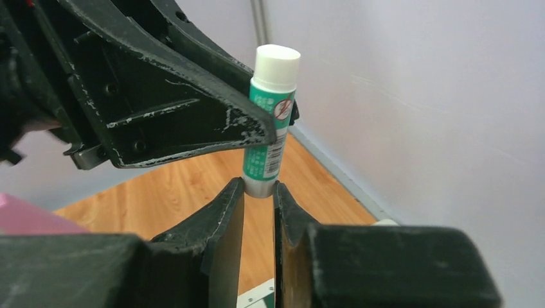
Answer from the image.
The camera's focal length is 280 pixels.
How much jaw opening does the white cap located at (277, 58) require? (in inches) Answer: Approximately 0.7 inches
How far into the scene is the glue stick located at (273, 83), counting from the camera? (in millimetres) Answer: Approximately 109 millimetres
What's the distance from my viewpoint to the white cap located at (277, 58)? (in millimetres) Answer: Approximately 104 millimetres
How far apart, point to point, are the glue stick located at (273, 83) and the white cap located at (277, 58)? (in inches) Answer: Approximately 0.4 inches
